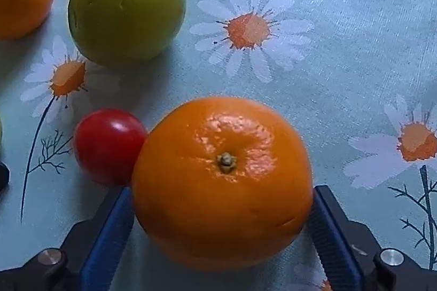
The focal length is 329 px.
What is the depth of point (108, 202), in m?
0.101
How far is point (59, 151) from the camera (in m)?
0.145
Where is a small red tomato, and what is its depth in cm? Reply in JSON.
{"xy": [109, 146], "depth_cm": 11.5}
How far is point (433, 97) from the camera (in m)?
0.136
